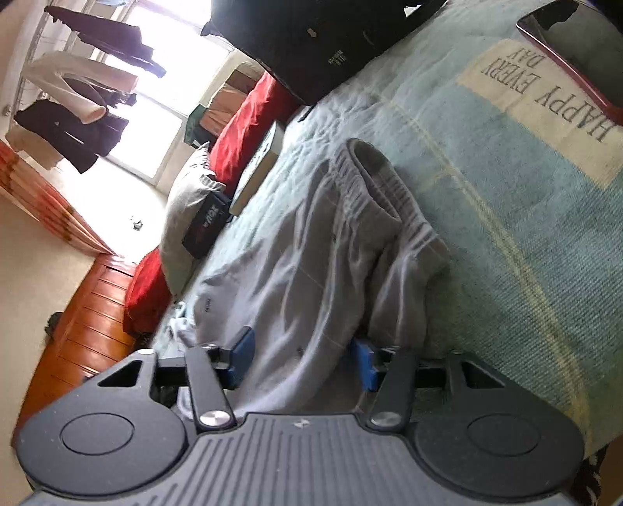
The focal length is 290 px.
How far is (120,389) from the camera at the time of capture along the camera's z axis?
0.194 feet

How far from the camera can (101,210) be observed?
2028mm

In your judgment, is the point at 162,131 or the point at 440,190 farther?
the point at 162,131

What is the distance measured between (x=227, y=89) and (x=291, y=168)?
1630mm

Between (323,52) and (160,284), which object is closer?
(323,52)

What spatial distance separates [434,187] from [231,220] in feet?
1.972

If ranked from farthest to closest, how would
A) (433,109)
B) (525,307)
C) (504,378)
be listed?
(433,109) > (525,307) > (504,378)

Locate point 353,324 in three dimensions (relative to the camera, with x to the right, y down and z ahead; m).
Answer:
(0.024, 0.026, 0.133)

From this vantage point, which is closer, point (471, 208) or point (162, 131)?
point (471, 208)

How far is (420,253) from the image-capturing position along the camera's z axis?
11.6 cm

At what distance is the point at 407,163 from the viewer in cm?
18.5

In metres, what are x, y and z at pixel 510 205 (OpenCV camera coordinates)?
(0.095, -0.028, 0.106)

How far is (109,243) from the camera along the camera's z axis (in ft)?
5.878

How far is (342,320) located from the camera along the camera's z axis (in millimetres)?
133

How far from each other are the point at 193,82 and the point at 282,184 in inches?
95.75

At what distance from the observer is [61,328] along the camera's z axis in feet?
4.020

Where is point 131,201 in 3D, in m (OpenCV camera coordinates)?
(-1.591, -0.614, 2.332)

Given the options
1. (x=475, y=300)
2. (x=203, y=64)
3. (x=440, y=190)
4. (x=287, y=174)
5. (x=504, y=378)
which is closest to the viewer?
(x=504, y=378)

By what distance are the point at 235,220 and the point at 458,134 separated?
1.819ft

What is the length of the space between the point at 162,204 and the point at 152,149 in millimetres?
586

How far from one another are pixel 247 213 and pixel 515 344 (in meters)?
0.522

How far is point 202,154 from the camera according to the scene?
1201 millimetres

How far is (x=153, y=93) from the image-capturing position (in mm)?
2077
